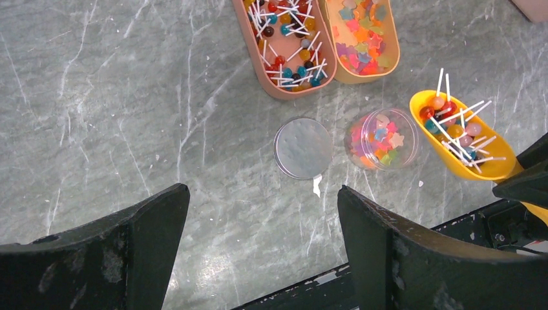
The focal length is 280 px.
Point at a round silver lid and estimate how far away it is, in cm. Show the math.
Location: (303, 148)
Edges: (303, 118), (303, 179)
Size in pixels = 179 - 118 = 61 px
Actual size ≈ 8.3 cm
Depth = focal length × actual size / size in pixels = 280 × 8.3 / 61 = 38.1 cm
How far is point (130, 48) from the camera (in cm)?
34.4
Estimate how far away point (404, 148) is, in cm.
36.9
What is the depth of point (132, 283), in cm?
9.1
